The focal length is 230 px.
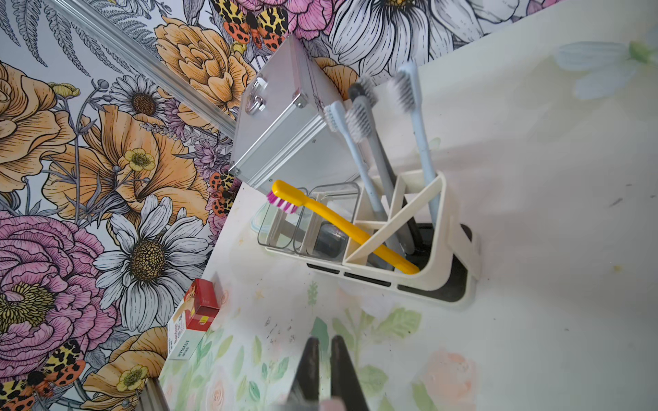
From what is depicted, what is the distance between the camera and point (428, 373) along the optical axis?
22.2 cm

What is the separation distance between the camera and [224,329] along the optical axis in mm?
482

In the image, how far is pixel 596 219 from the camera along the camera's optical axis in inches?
7.45

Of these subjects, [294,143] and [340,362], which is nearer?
[340,362]

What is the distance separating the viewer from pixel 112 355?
1.876ft

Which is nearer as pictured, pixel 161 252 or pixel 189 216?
pixel 161 252

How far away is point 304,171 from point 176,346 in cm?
45.4

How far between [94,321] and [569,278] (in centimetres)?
85.3

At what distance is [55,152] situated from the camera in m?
0.509

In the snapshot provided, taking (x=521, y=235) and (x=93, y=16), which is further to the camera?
(x=93, y=16)

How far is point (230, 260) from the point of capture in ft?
1.908

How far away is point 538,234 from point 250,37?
56.1cm

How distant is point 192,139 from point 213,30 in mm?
312

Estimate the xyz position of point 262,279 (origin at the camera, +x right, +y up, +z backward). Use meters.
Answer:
(-0.122, -0.122, -0.462)

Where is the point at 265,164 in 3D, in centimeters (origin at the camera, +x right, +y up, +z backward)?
(-8.8, 7.1, -34.9)

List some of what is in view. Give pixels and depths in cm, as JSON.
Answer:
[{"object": "yellow plastic toothbrush", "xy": [338, 220], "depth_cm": 18.2}, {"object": "cream three-compartment toothbrush holder", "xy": [441, 249], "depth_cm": 15.9}]

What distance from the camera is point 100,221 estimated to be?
55.8cm

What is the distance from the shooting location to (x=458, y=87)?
1.085ft
